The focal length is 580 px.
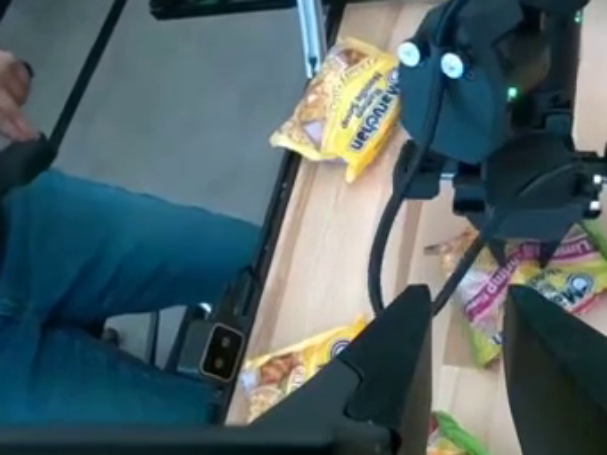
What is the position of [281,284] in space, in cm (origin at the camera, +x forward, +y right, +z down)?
(56.1, -1.8, 5.4)

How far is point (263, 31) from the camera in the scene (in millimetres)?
1915

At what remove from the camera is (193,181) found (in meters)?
1.766

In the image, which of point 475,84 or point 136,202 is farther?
point 136,202

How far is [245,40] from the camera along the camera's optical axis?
6.336 ft

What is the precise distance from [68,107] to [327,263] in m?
1.865

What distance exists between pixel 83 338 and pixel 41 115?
159.6 cm

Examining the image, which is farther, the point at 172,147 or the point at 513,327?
the point at 172,147

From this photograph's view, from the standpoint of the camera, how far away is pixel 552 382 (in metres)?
0.079

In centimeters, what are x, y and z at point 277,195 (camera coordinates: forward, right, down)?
(60.8, -2.4, -3.3)

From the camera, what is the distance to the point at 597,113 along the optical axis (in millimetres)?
485

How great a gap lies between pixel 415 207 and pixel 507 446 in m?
0.224

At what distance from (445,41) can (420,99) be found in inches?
1.38

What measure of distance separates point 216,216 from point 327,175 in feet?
1.302

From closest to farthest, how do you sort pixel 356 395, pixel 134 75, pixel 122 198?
pixel 356 395 → pixel 122 198 → pixel 134 75

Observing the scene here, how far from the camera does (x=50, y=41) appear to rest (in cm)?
240.3

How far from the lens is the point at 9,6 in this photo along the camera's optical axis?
2.622m

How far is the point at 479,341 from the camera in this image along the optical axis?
1.493ft

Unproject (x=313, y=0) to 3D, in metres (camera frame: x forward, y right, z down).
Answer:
(0.619, 0.012, -0.242)

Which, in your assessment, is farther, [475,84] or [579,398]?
[475,84]

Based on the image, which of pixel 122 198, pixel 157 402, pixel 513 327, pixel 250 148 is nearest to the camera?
pixel 513 327

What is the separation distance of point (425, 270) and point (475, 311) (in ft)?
0.197

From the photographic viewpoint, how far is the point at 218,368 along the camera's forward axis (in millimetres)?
513
